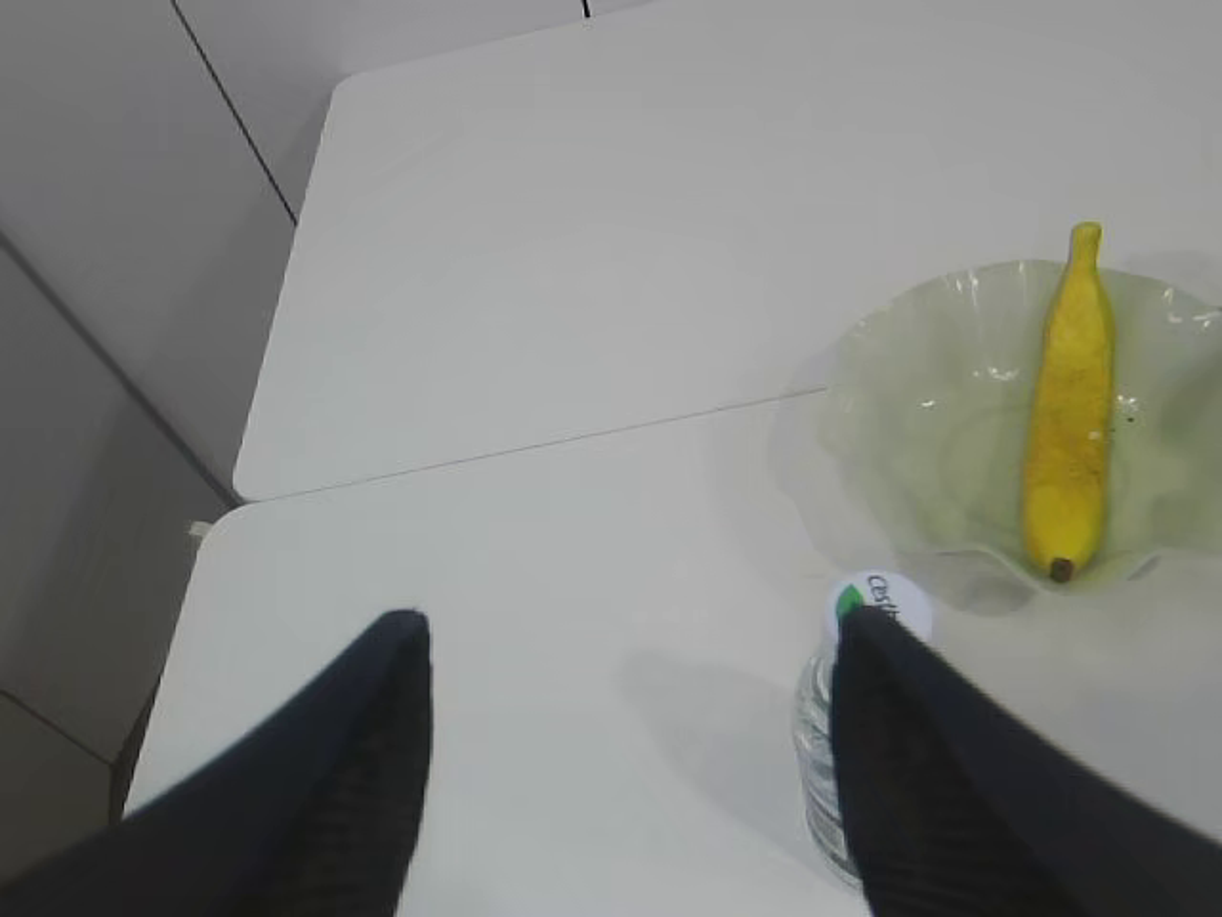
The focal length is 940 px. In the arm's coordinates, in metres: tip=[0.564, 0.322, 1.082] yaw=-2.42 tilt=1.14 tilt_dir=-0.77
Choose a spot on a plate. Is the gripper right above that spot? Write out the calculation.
Plate: pixel (917, 440)
Where the gripper would land: below the image
Error right in the image ≈ 0.118 m
Error up in the image ≈ 0.297 m
Image right, in the arm's axes = (cos(yaw), sin(yaw)) = (cos(-2.42), sin(-2.42)) = (-0.751, -0.661)
Image up, in the arm's axes = (-sin(yaw), cos(yaw)) = (0.661, -0.751)
Move = error right × image right + error up × image up = 0.118 × (-0.751, -0.661) + 0.297 × (0.661, -0.751) = (0.108, -0.301) m
Target = tip + move = (0.564, 0.322) + (0.108, -0.301) = (0.672, 0.021) m
Distance to move = √(0.108² + (-0.301)²) = 0.320 m
Lined up (within 0.02 m)? 0.320 ≥ 0.02, so no
